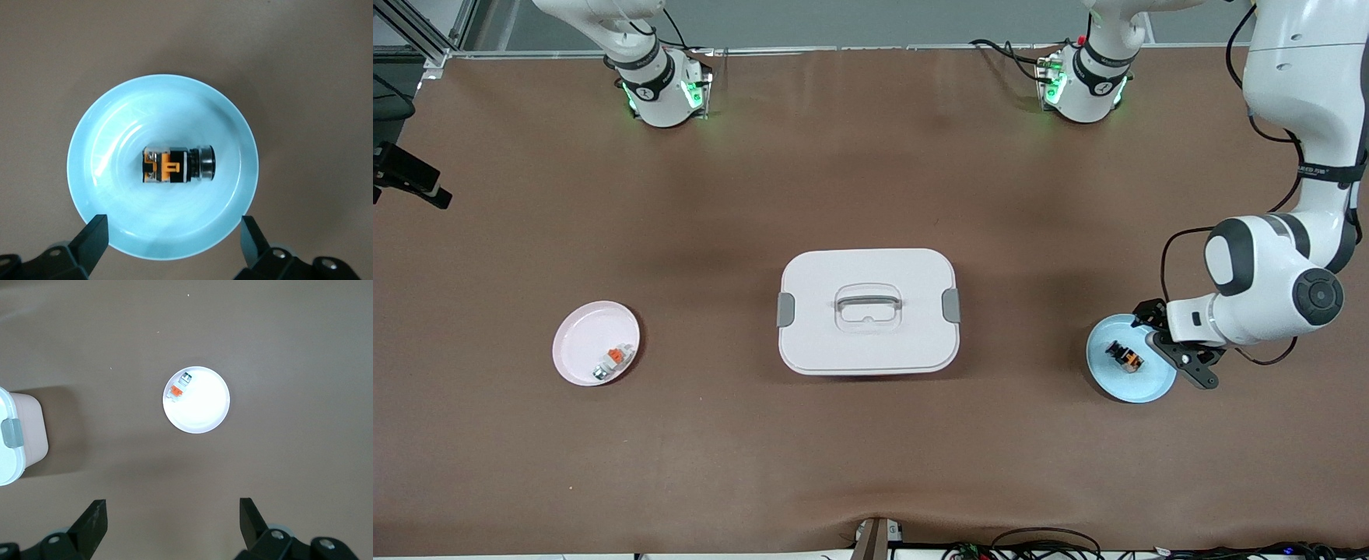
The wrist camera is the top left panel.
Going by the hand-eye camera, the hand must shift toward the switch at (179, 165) up.
